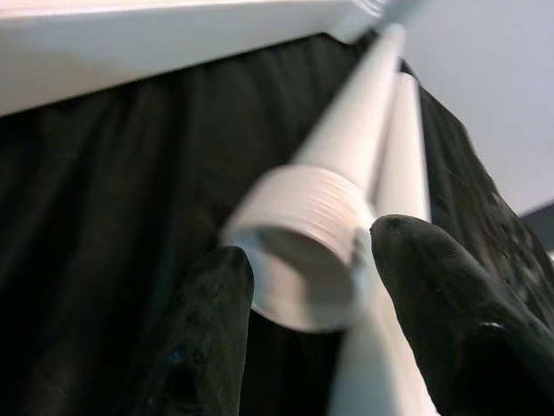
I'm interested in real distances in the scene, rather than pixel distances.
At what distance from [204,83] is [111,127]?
2.56 inches

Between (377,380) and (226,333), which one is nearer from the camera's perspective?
(226,333)

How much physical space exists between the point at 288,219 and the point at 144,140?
3.03 inches

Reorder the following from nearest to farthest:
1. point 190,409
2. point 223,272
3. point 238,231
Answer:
point 190,409 → point 223,272 → point 238,231

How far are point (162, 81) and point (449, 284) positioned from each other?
15.9cm

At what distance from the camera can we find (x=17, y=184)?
111mm

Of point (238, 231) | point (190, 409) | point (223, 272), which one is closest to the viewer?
point (190, 409)

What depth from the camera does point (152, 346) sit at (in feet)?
0.207

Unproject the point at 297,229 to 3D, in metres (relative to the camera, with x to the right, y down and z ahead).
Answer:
(0.006, 0.006, 0.107)

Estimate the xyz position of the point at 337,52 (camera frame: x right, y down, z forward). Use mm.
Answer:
(58, -147, 338)

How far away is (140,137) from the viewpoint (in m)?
0.148

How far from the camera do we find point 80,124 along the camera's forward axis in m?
0.136

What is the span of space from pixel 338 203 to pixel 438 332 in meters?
0.058

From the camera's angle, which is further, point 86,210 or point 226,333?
point 86,210

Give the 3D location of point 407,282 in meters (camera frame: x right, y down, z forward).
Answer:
(0.028, 0.016, 0.077)

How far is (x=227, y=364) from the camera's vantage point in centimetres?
7.2

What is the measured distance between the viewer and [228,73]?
0.677ft

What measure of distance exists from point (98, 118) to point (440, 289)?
0.446ft

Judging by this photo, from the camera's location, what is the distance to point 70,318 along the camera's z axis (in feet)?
0.332

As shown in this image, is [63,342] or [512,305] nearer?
[512,305]

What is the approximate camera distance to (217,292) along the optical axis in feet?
0.241

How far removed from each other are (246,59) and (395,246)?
0.181 meters

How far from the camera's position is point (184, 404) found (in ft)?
0.190
